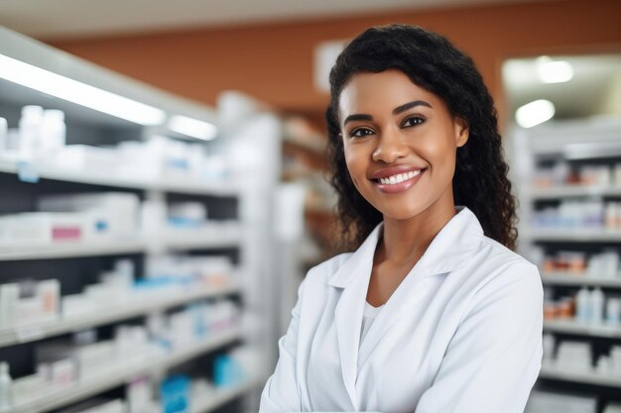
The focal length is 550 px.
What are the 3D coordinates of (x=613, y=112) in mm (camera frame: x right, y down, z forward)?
(2609, -811, 4699)

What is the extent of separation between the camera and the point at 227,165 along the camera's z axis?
14.5 feet

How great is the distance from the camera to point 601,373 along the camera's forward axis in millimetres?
4023

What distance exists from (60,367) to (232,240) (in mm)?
1982

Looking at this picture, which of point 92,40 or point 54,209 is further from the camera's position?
point 92,40

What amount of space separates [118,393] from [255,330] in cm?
155

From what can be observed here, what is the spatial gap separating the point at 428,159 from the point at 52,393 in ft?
7.13

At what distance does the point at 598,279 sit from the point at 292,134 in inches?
121

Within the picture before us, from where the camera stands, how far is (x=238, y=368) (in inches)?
172

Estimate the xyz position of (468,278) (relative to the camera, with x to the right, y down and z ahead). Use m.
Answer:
(0.35, 0.16, 1.21)

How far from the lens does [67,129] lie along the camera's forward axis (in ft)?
8.94

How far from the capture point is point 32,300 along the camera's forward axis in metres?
2.46

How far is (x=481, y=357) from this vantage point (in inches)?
42.6

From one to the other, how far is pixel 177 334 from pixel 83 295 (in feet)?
3.03

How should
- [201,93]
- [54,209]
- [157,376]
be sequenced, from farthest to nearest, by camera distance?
[201,93] → [157,376] → [54,209]

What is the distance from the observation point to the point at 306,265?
238 inches

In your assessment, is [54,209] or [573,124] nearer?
[54,209]

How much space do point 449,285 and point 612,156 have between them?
376 centimetres

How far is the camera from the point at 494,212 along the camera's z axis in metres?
1.55

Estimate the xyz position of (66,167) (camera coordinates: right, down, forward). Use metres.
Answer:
(-1.20, -0.19, 2.69)

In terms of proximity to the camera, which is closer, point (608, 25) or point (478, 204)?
point (478, 204)

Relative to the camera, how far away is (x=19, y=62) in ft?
7.44

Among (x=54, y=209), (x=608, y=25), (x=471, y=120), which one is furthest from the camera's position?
(x=608, y=25)
